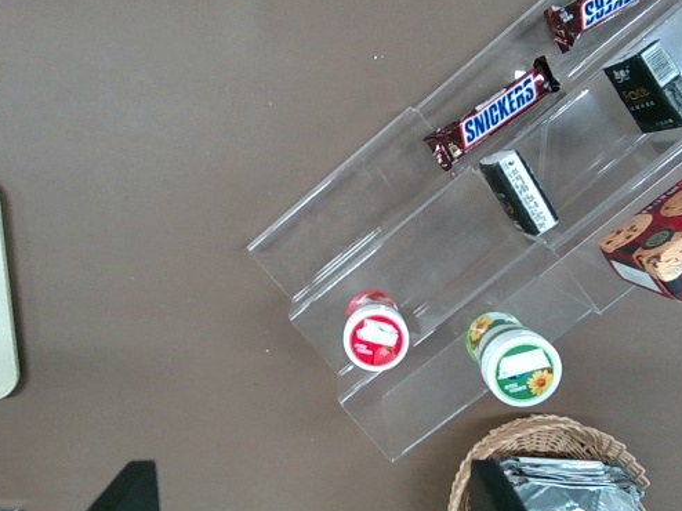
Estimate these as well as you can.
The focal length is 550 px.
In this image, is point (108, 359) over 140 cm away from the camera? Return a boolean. False
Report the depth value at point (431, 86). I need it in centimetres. 56.2 cm
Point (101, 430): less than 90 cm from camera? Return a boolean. True
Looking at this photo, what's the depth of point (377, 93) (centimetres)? 56.4 cm
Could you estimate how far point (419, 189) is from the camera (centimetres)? 58.0 cm
